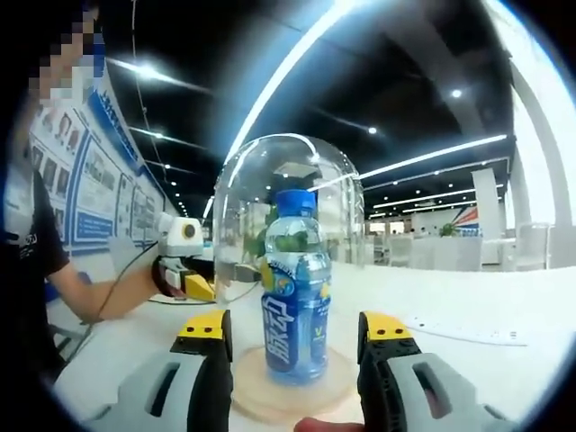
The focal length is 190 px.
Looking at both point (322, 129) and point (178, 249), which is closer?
point (178, 249)

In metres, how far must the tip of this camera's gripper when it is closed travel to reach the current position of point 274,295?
0.044

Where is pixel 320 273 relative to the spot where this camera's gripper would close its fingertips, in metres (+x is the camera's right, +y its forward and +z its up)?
(0.011, 0.035, 0.010)

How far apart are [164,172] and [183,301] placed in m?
5.162

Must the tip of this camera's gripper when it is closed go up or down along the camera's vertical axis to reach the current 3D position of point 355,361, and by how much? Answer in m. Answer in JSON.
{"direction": "down", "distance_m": 0.127}

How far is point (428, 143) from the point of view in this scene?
283.2cm

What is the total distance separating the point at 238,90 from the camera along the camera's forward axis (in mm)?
2051

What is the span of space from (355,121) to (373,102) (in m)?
0.507

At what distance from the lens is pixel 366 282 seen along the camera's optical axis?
2.250ft

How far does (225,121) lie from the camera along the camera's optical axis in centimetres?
266.5

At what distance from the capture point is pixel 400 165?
146.86 inches

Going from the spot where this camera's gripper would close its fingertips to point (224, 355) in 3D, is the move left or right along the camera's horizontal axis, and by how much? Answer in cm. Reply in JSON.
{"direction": "left", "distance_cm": 4.3}

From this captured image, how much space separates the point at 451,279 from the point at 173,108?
3601 mm

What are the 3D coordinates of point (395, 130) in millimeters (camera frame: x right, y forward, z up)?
(1756, 2746, 1595)

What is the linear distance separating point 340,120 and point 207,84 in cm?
210.6

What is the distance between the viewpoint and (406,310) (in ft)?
1.170

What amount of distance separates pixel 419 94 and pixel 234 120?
2885 mm

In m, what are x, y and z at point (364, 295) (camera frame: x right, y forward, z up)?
(0.209, 0.518, -0.223)

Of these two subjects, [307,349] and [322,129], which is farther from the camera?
[322,129]

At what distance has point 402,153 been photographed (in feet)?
10.988

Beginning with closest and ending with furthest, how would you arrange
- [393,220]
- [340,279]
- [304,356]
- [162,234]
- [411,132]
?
1. [304,356]
2. [162,234]
3. [340,279]
4. [411,132]
5. [393,220]

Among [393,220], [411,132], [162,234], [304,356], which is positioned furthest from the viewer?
[393,220]

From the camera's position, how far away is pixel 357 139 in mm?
3163

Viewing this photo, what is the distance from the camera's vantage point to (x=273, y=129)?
3054mm

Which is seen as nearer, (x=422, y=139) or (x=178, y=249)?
(x=178, y=249)

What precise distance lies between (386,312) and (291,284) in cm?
34.1

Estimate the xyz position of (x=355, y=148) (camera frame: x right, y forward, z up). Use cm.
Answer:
(117.2, 343.8, 145.2)
